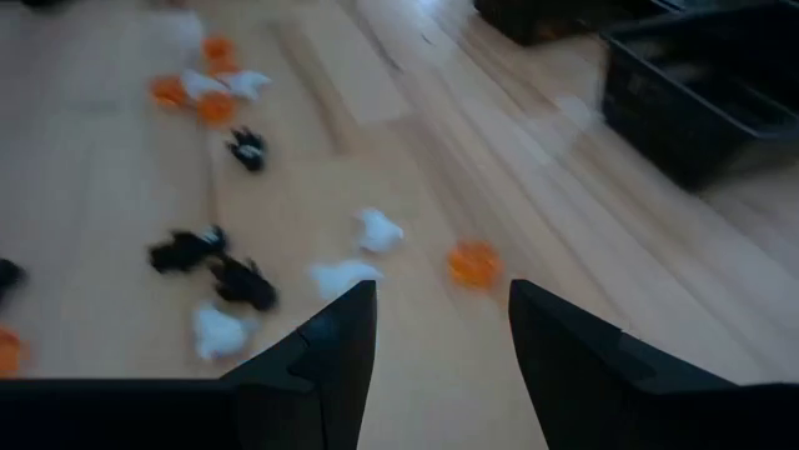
Is the orange trinket near x=473, y=264 right of the gripper or left of it?

My answer: right.

What's the remaining forward stroke to the orange trinket near x=473, y=264?

81 mm forward.

